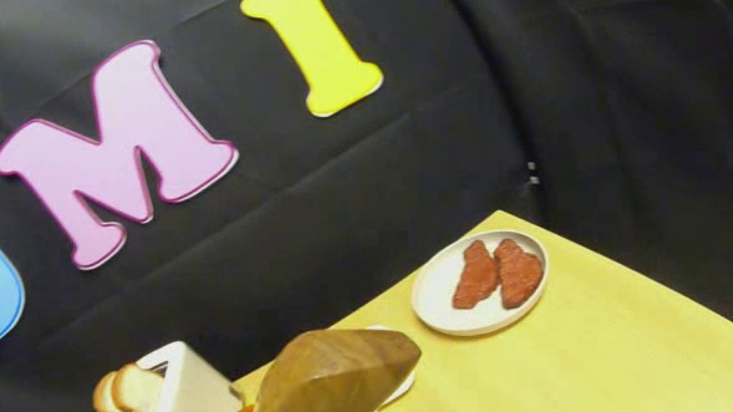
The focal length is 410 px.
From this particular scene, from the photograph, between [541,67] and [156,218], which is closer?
[156,218]

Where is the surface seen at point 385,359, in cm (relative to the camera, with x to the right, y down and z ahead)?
(0.5, 3.8, 8.3)

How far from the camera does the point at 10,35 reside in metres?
0.42

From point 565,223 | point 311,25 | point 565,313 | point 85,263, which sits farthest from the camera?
point 565,223

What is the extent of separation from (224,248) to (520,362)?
51.4cm

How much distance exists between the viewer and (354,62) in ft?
2.35

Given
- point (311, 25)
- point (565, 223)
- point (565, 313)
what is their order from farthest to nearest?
point (565, 223) → point (311, 25) → point (565, 313)

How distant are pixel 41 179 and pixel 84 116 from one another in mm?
141

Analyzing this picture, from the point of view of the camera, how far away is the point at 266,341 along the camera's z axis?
0.72m

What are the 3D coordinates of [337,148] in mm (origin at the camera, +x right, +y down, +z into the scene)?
(-50, -119, 726)

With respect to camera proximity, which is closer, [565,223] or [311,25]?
[311,25]

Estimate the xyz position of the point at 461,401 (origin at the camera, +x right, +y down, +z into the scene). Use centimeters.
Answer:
(12.2, 25.0, 40.6)

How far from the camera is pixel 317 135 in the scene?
2.317ft

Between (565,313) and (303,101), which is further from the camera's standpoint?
(303,101)

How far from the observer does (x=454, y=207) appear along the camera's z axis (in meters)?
0.86

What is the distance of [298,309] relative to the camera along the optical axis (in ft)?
2.41

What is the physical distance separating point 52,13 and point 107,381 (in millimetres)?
690

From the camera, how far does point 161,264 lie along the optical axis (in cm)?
61.0

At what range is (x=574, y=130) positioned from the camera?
2.527 ft

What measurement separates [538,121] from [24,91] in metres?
1.02

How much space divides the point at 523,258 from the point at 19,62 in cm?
89.0

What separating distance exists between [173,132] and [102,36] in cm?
24.3

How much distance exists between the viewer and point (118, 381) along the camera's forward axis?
14.19 inches
